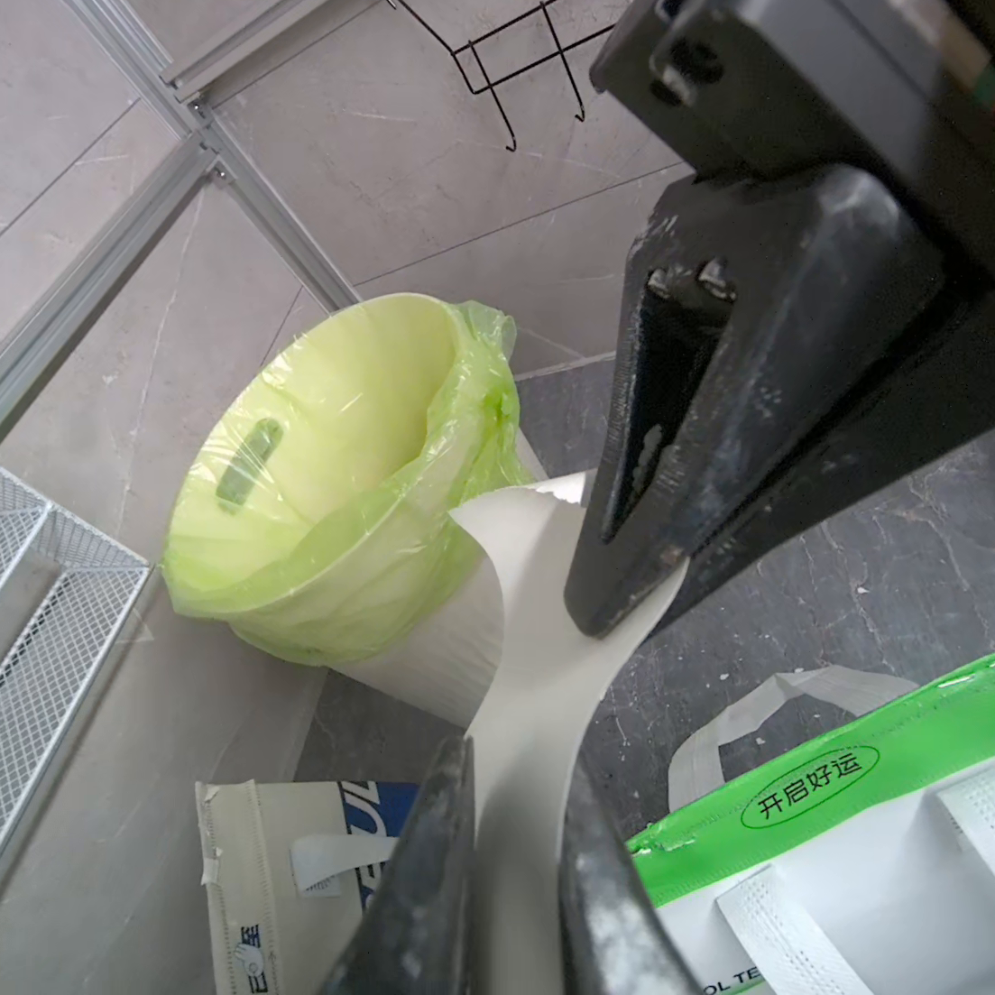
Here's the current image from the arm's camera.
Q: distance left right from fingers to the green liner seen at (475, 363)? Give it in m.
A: 0.018 m left.
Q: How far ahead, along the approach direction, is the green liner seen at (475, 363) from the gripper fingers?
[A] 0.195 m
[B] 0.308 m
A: B
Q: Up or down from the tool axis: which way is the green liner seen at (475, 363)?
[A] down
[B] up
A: A
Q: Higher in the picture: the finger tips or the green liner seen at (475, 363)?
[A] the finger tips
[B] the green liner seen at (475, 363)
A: B
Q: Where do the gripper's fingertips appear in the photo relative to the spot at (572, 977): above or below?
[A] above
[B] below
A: A
